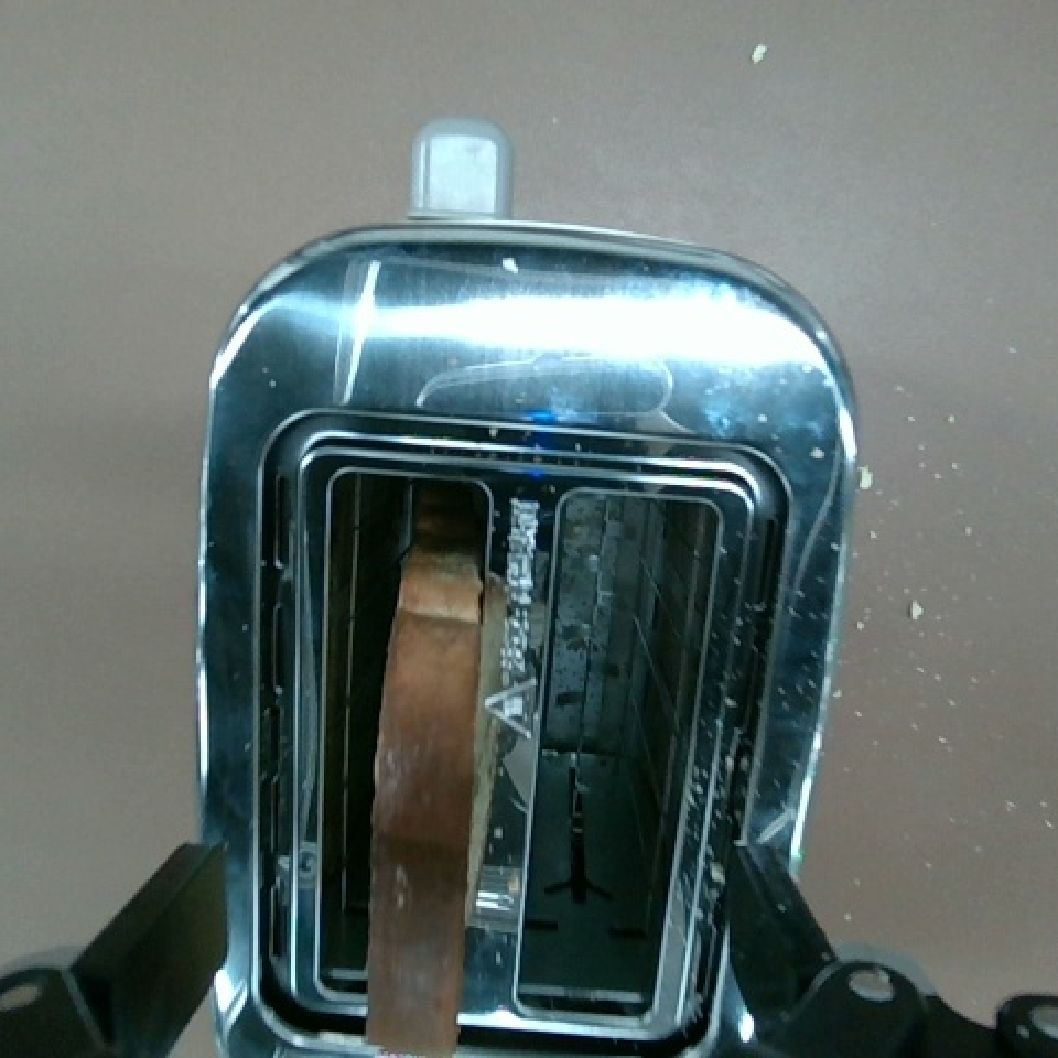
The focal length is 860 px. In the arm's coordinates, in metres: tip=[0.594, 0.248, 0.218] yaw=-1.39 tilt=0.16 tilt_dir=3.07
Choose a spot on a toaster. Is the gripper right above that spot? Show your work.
Toaster: at (618, 408)
Going straight down, the gripper lands at: (480, 860)
Gap right in the picture: about 0.029 m
Gap up in the picture: about 0.082 m
Picture right, in the arm's axes = (cos(yaw), sin(yaw)) = (cos(-1.39), sin(-1.39)) = (0.180, -0.984)
Picture up, in the arm's axes = (-sin(yaw), cos(yaw)) = (0.984, 0.180)
Move = gap right * picture right + gap up * picture up = 0.029 * (0.180, -0.984) + 0.082 * (0.984, 0.180) = (0.086, -0.014) m
New position = tip + move = (0.594, 0.248) + (0.086, -0.014) = (0.680, 0.234) m
Distance to move = sqrt(0.086^2 + (-0.014)^2) = 0.087 m
Lined up (within 0.02 m)? 0.087 >= 0.02, so no
